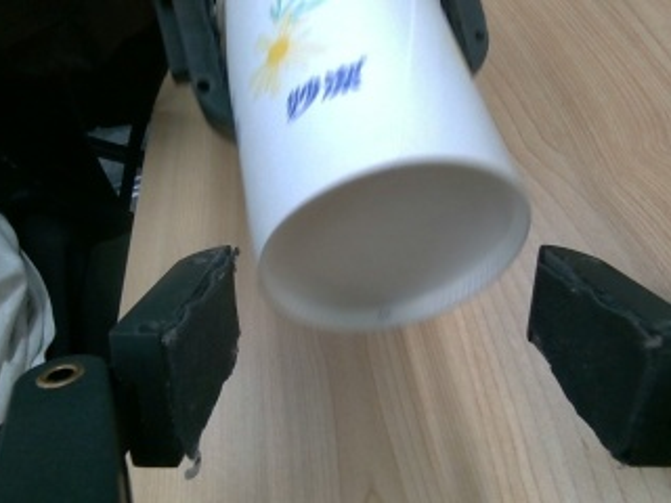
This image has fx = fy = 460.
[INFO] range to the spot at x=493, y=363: 19 cm
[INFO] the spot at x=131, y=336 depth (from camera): 6 cm
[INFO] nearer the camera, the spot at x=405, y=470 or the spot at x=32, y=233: The spot at x=405, y=470
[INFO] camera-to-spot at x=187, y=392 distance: 7 cm
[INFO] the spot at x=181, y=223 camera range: 29 cm
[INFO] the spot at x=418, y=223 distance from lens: 9 cm
